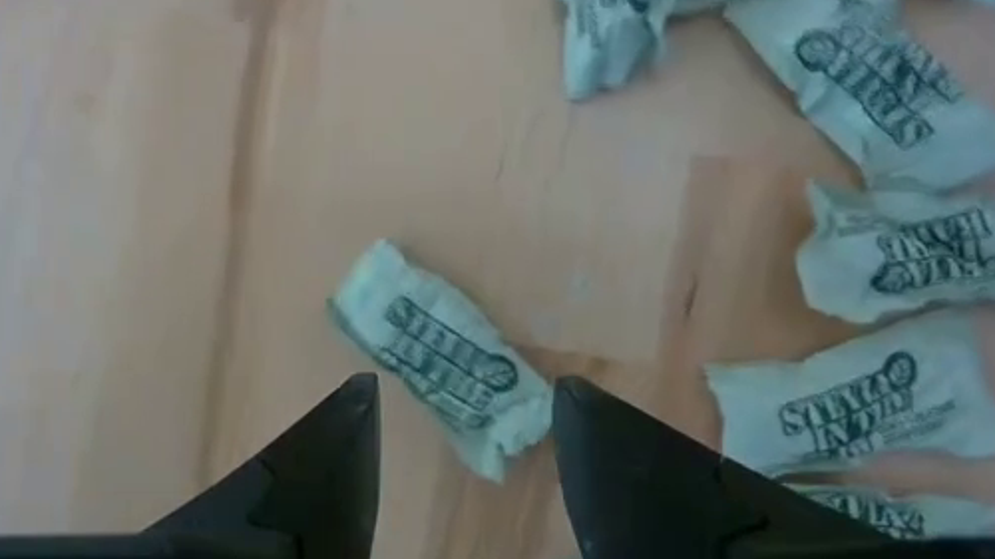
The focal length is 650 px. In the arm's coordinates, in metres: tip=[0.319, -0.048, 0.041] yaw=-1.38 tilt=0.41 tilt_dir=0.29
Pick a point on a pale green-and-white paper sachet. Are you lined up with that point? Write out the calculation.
Pale green-and-white paper sachet: at (924, 138)
Spot straight below the gripper: (462, 390)
Offset right in the image ≈ 0.096 m
Offset up in the image ≈ 0.052 m
Image right, in the arm's axes = (cos(yaw), sin(yaw)) = (cos(-1.38), sin(-1.38)) = (0.190, -0.982)
Image up, in the arm's axes = (-sin(yaw), cos(yaw)) = (0.982, 0.190)
Move = offset right * image right + offset up * image up = 0.096 * (0.190, -0.982) + 0.052 * (0.982, 0.190) = (0.069, -0.084) m
Target = tip + move = (0.319, -0.048) + (0.069, -0.084) = (0.388, -0.132) m
Distance to move = sqrt(0.069^2 + (-0.084)^2) = 0.109 m
Lined up (within 0.02 m)? 0.109 >= 0.02, so no
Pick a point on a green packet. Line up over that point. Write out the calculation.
Green packet: at (906, 251)
Spot straight below the gripper: (462, 390)
Offset right in the image ≈ 0.093 m
Offset up in the image ≈ 0.029 m
Image right, in the arm's axes = (cos(yaw), sin(yaw)) = (cos(-1.38), sin(-1.38)) = (0.190, -0.982)
Image up, in the arm's axes = (-sin(yaw), cos(yaw)) = (0.982, 0.190)
Move = offset right * image right + offset up * image up = 0.093 * (0.190, -0.982) + 0.029 * (0.982, 0.190) = (0.046, -0.086) m
Target = tip + move = (0.319, -0.048) + (0.046, -0.086) = (0.365, -0.134) m
Distance to move = sqrt(0.046^2 + (-0.086)^2) = 0.098 m
Lined up to begin with (within 0.02 m)? 0.098 >= 0.02, so no
